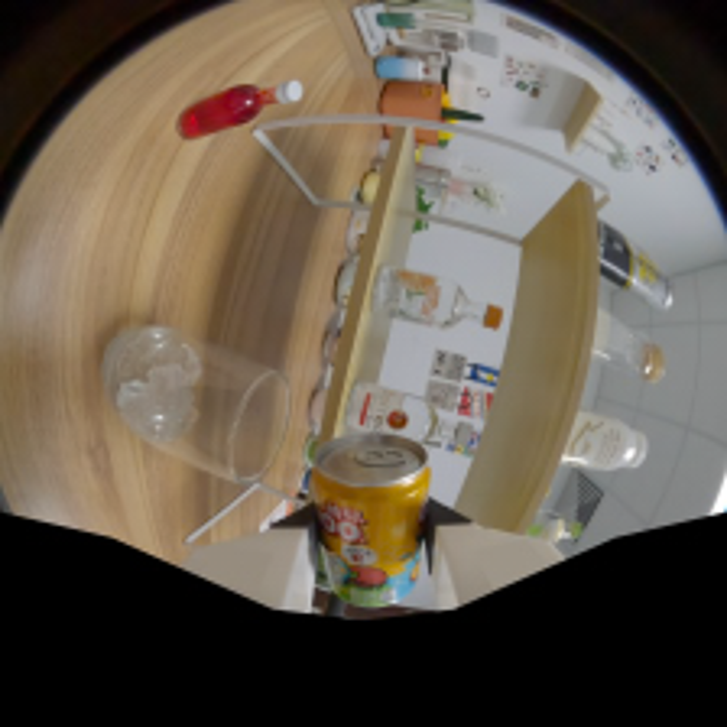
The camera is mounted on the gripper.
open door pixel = No open door in view
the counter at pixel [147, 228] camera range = 0.14 metres
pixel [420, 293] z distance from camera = 0.19 metres
